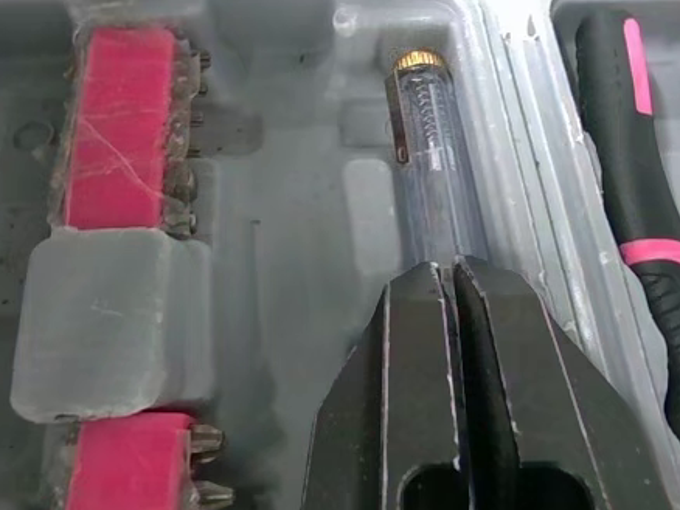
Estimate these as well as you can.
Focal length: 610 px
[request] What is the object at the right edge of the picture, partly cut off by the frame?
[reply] A black and pink tool handle
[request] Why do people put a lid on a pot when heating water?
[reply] A lid keeps heat in, so the water boils sooner.
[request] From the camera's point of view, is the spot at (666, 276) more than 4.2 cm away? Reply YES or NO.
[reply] YES
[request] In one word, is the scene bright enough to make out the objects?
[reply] Yes
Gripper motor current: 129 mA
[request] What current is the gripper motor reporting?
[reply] 129 mA
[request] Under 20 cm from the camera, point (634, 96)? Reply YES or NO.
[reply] YES
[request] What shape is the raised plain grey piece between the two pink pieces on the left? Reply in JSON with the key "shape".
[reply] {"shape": "rounded square"}
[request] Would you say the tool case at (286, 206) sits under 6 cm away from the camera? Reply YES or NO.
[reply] NO
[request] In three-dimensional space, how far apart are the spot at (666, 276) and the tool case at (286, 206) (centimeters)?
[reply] 7.1 cm
